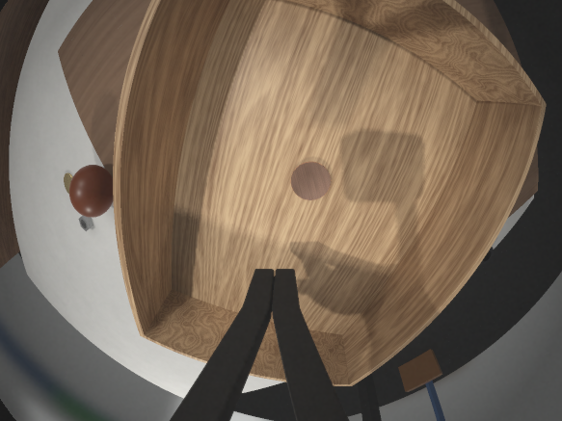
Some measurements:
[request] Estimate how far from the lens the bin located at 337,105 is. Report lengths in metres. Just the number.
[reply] 0.115
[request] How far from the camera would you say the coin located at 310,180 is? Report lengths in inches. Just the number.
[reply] 5.3
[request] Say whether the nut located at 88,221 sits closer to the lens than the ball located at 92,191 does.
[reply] no
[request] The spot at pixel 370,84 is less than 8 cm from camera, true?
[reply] no
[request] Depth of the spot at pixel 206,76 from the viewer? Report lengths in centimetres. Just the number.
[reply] 11.1
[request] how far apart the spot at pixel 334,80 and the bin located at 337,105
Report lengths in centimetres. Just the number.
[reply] 1.6
